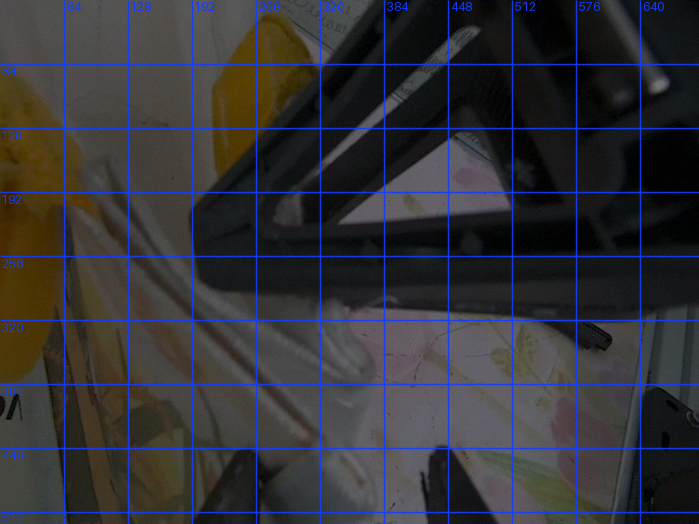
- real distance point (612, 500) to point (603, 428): 0.049 metres
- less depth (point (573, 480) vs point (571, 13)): point (571, 13)
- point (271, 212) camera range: 0.088 metres
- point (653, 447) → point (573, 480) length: 0.079 metres
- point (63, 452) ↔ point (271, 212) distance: 0.242 metres
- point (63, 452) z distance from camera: 0.261 metres
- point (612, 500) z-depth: 0.368 metres
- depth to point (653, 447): 0.391 metres
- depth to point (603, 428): 0.398 metres
